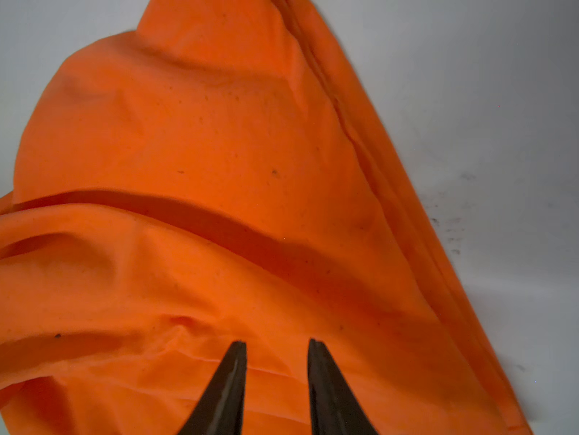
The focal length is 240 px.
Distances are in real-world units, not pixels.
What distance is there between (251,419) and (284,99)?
0.198 meters

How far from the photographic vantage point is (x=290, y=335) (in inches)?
5.40

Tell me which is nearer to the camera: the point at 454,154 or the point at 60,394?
the point at 454,154

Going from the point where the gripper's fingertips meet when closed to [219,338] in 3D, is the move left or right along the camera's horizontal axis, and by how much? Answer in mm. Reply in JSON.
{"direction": "left", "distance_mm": 40}

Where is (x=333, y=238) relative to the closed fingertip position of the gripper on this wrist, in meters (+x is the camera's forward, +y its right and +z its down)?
(0.054, 0.033, -0.039)

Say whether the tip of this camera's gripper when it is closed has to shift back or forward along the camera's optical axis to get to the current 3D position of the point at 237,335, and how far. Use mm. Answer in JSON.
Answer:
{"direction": "forward", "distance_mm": 61}

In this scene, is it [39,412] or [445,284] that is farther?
[39,412]

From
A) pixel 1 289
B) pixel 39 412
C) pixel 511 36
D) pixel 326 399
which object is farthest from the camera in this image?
pixel 39 412

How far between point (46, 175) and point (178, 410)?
0.203 m

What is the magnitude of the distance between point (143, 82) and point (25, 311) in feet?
0.598

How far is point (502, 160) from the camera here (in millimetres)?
134

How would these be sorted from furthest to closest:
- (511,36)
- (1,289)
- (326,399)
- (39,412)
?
(39,412) → (1,289) → (511,36) → (326,399)

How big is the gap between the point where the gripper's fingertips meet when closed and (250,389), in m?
0.084

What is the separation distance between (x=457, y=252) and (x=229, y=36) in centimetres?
18.0

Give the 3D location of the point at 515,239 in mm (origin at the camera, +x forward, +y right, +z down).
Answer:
(135, 116, 10)

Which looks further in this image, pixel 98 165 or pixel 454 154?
pixel 98 165

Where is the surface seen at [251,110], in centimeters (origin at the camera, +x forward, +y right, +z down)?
(15.0, -2.4, -6.2)

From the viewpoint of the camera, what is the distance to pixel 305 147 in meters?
0.148

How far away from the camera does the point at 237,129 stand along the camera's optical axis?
0.495 feet

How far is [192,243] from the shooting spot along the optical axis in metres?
0.147

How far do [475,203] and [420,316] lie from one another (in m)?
0.064

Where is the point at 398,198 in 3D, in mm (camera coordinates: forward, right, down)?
(144, 61, -10)

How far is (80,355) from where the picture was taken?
17.2 cm

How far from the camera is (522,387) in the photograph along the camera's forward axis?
139 millimetres

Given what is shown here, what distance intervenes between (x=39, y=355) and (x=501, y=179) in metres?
0.329

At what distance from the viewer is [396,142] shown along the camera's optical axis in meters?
0.145

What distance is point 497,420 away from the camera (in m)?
0.129
